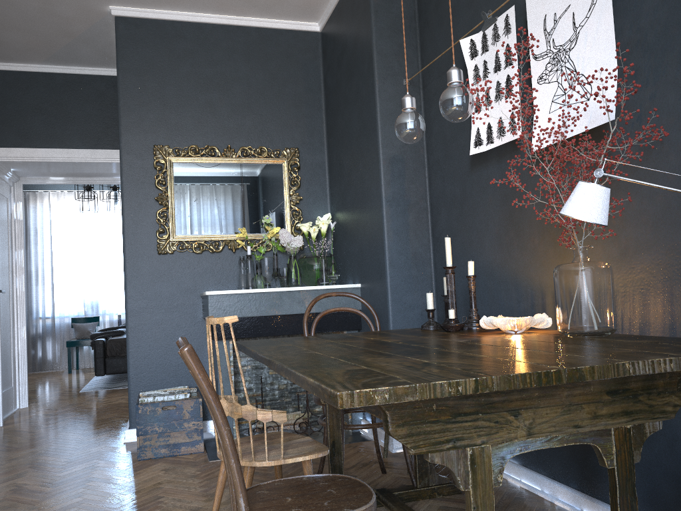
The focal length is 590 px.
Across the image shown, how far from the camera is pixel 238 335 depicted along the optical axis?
3.66 metres

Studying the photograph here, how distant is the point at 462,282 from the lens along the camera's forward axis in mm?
3175

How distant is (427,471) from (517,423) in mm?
1343

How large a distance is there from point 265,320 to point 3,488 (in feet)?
5.39

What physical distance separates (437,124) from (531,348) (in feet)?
6.77

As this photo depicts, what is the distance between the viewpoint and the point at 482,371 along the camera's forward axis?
3.99ft

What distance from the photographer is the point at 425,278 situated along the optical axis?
3.49 metres

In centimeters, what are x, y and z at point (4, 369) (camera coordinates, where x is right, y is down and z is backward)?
(-298, 93, -522)

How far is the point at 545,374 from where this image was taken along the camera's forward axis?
118 cm

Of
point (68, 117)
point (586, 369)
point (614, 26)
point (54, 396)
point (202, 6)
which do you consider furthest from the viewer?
point (54, 396)

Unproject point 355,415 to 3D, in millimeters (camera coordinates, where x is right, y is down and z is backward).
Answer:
(98, 988, -3873)

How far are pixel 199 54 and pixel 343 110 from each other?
1.17m

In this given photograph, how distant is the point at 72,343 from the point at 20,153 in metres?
4.35

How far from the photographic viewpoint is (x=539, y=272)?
99.2 inches

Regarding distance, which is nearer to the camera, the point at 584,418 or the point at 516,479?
the point at 584,418

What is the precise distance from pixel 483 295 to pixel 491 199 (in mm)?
484

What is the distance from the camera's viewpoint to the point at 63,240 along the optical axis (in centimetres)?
919

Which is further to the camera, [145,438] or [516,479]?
[145,438]

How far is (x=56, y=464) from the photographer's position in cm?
349

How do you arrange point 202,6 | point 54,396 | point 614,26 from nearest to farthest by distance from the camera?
point 614,26 < point 202,6 < point 54,396

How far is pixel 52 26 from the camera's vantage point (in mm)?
4360

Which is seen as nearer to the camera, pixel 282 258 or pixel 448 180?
pixel 448 180

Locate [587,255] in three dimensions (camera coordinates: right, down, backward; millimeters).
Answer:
(794, -31, -1895)
